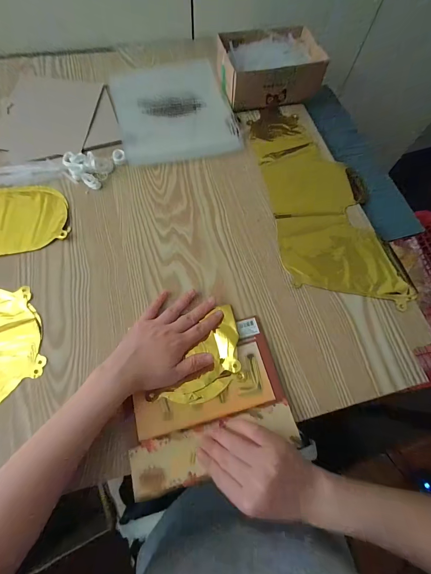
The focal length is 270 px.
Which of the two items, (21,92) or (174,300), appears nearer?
(174,300)

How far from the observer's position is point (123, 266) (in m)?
0.399

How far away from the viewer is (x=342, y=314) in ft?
1.252

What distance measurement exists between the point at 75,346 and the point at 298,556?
33.1 centimetres

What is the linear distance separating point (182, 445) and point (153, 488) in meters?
0.049

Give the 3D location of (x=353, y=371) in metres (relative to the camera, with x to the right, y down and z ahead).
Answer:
(0.182, 0.111, 0.352)

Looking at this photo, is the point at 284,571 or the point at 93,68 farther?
the point at 93,68

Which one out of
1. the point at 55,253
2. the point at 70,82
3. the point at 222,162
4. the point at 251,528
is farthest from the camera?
the point at 70,82

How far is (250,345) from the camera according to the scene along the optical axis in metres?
0.356

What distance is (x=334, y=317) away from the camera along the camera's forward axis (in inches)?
14.96

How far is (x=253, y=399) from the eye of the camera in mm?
330

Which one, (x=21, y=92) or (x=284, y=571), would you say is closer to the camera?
(x=284, y=571)

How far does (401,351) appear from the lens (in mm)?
362

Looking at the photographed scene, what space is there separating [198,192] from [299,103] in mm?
300

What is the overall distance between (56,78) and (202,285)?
0.548 meters

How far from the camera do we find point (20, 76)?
21.31 inches

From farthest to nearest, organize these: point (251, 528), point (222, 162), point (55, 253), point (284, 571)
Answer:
point (222, 162)
point (55, 253)
point (251, 528)
point (284, 571)

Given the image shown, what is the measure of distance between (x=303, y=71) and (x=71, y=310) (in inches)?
23.50

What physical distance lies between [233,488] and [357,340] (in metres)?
0.240

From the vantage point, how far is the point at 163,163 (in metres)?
0.477

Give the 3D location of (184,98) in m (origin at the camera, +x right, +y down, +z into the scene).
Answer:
(-0.062, -0.371, 0.525)

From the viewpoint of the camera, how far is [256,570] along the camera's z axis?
246mm

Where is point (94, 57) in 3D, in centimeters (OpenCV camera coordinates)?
(-26.3, -50.1, 58.3)
